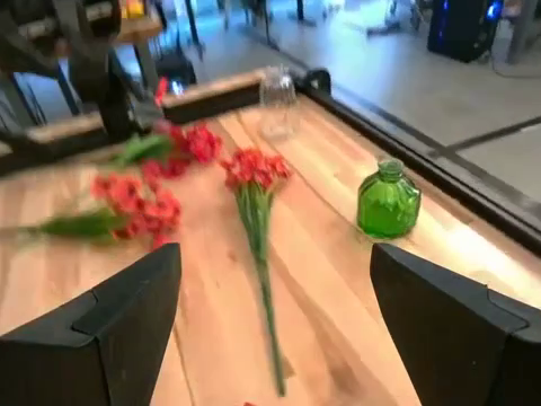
Depth reading at pixel (x=517, y=262) in metres? Roughly is fine. about 0.4 m
Who is nearer to the camera, pixel (x=212, y=46) or pixel (x=496, y=141)? pixel (x=496, y=141)
Work out how far pixel (x=229, y=20) is from the camera's viewpoint. [metres] Roughly is fine. about 3.7 m
Distance of pixel (x=379, y=105) from the lens in metres? Roughly is fine. about 2.3 m
How far into the scene is pixel (x=201, y=170), counting from the camera in metres? Roughly is fine. about 0.5 m
How far back from the lens is pixel (x=453, y=134) in metres? Roughly is fine. about 2.0 m
Distance from pixel (x=453, y=134) to pixel (x=212, y=46) in metres? Roughly is fine. about 2.2 m
